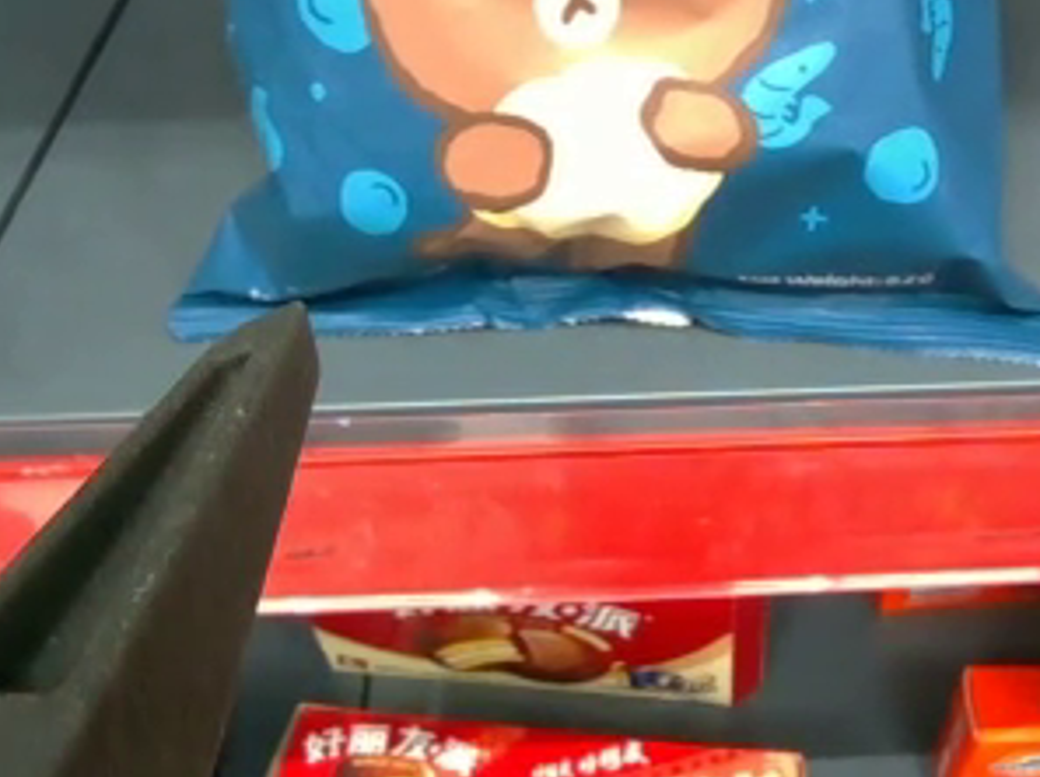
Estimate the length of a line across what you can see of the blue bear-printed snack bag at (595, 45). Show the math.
Actual size ≈ 16.7 cm
Edge pixels: (231, 34), (994, 58)
Apparent size = √((994 - 231)² + (58 - 34)²) = 763 px
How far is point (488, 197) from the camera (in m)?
0.25
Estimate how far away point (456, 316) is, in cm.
27.3
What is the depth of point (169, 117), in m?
0.34
